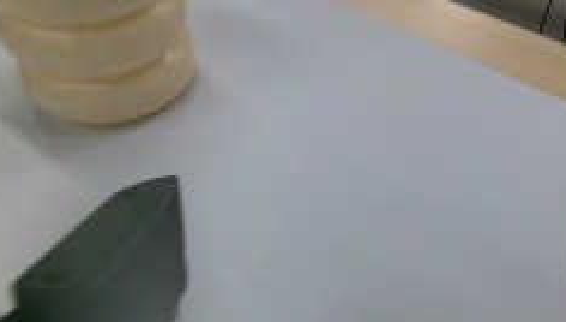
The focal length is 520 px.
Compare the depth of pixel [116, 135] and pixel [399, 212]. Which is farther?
Pixel [116, 135] is further away.
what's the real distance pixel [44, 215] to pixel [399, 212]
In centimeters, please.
~17.7 cm
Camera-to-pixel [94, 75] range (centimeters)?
I'd estimate 28.9 cm.
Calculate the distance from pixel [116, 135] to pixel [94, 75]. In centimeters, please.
It comes to 3.8 cm.
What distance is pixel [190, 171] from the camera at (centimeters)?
Approximately 28.5 cm.
